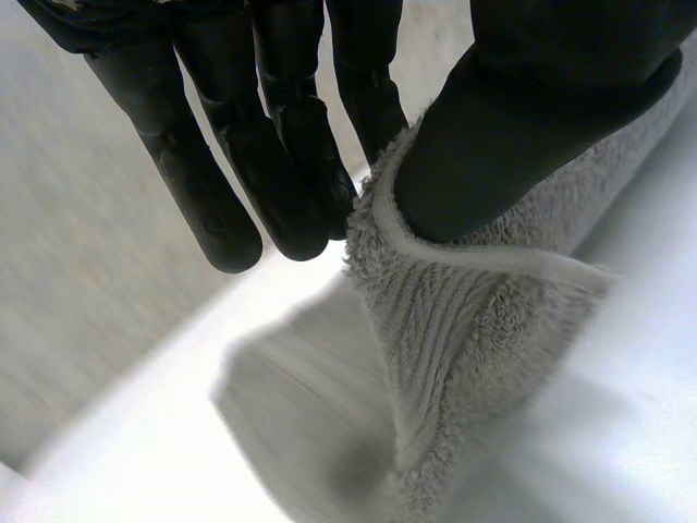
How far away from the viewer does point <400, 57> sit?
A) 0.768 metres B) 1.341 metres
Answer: A)
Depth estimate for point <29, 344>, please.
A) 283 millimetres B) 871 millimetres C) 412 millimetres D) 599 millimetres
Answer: D)
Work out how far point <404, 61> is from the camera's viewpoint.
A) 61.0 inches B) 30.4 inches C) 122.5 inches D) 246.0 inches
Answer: B)
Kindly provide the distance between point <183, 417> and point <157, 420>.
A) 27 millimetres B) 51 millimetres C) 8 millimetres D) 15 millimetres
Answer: B)
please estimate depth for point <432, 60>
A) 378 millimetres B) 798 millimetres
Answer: B)
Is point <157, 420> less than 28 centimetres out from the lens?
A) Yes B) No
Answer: B)
